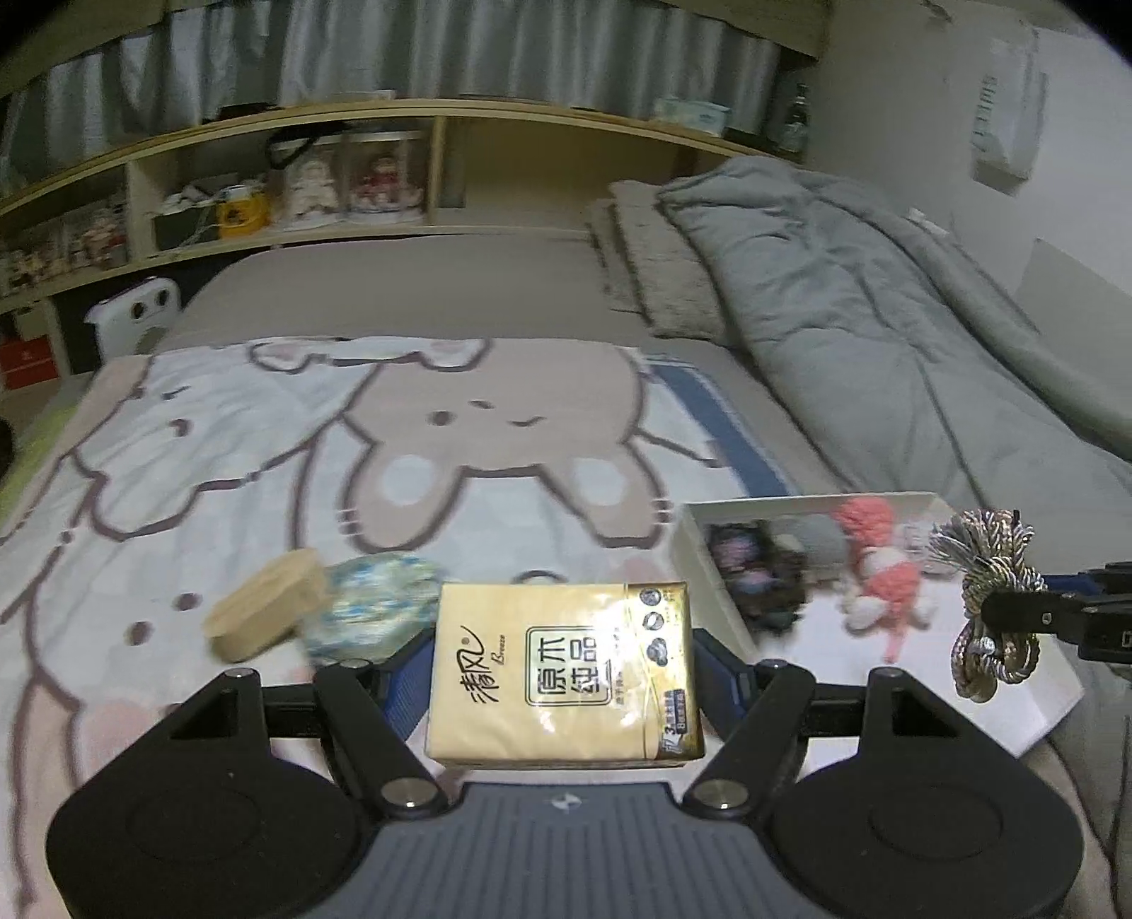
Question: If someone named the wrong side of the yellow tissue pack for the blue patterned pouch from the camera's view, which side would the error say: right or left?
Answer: right

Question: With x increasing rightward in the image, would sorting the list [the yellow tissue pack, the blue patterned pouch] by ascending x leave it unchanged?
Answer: no

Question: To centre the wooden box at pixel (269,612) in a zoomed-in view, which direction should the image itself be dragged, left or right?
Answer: right

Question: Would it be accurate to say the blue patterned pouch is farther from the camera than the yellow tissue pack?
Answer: yes

